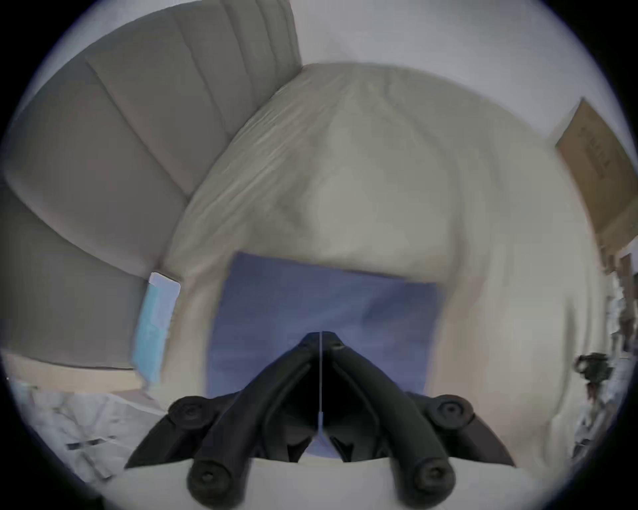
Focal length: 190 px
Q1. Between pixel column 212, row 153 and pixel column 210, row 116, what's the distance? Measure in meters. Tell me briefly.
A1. Estimated: 0.075 m.

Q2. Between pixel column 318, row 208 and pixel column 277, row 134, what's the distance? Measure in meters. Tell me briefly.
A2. Estimated: 0.202 m.

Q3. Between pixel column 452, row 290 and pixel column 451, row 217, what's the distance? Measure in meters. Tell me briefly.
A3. Estimated: 0.107 m.

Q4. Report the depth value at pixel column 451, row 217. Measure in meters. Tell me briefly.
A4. Depth: 0.226 m.

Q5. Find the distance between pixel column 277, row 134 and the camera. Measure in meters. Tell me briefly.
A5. 0.310 m.

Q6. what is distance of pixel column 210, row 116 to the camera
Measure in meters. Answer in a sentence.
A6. That's 0.248 m.

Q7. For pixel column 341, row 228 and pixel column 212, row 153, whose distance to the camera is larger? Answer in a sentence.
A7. The more distant is pixel column 212, row 153.

